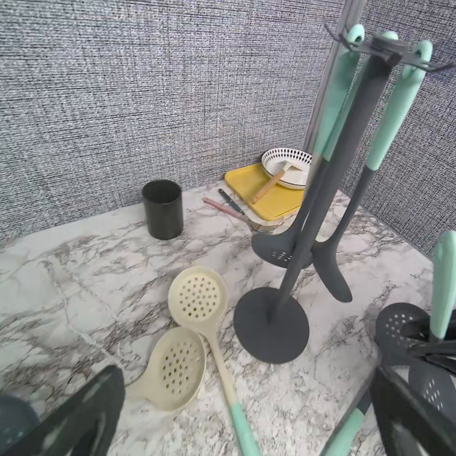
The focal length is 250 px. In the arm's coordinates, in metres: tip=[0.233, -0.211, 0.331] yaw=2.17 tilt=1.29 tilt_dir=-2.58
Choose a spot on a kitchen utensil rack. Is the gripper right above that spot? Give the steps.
Kitchen utensil rack: at (315, 221)
Going straight down, the gripper lands: below the image
Gap right in the image ≈ 0.100 m
Gap up in the image ≈ 0.194 m
Image right, in the arm's axes = (cos(yaw), sin(yaw)) = (cos(2.17), sin(2.17)) = (-0.564, 0.826)
Image up, in the arm's axes = (-sin(yaw), cos(yaw)) = (-0.826, -0.564)
Move = gap right · image right + gap up · image up = 0.100 · (-0.564, 0.826) + 0.194 · (-0.826, -0.564) = (-0.217, -0.027) m
New position = tip + move = (0.233, -0.211) + (-0.217, -0.027) = (0.016, -0.238) m
Length of the move = √((-0.217)² + (-0.027)²) = 0.219 m
Lined up (within 0.02 m)? 0.219 ≥ 0.02, so no
